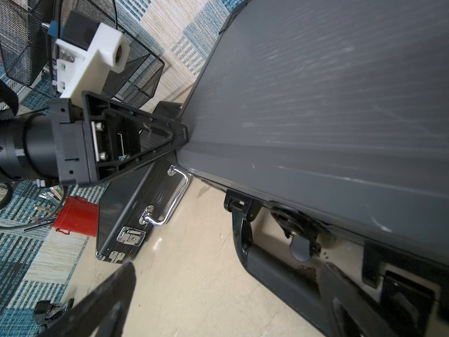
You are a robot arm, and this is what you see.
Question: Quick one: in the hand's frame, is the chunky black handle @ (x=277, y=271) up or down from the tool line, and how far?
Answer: down by 2.0 inches

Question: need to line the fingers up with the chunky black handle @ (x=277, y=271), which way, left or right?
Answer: right

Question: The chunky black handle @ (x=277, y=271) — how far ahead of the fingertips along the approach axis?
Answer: approx. 1.6 inches

